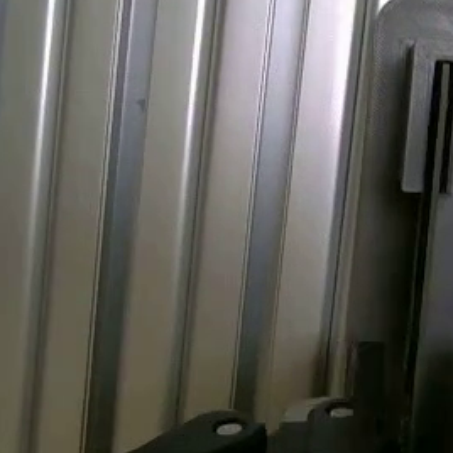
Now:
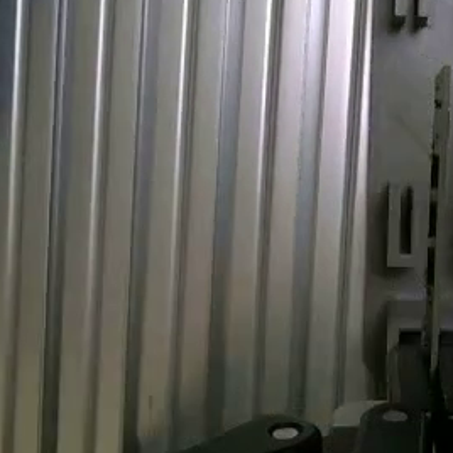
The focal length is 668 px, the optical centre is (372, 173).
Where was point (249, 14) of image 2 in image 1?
[151, 141]
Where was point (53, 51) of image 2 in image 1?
out of view
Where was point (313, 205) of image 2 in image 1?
out of view
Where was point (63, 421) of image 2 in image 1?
out of view
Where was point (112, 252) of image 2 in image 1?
out of view
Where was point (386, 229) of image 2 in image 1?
out of view
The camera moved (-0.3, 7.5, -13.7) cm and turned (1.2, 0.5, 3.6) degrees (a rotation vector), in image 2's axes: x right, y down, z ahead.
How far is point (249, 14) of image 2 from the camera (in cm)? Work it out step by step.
In image 1: (151, 141)
Lens distortion: small
Corrected for the turn = (151, 141) rotated by (-1.2, -0.5, -3.6) degrees = (144, 169)
Shift in y = 169 − 14 = 155 px
Pixels from centre = 169 − 173 = -4 px
Depth = (focal length × move down − pixels from centre × move ahead) / shift = (668 × 7.5 − (-4) × (-13.7)) / 155 = (5010 − 54.8) / 155 = 4955.2 / 155 = 32.0 cm
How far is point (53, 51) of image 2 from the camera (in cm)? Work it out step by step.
In image 1: out of view, so can't triangulate
Depth ≈ 31.4 cm
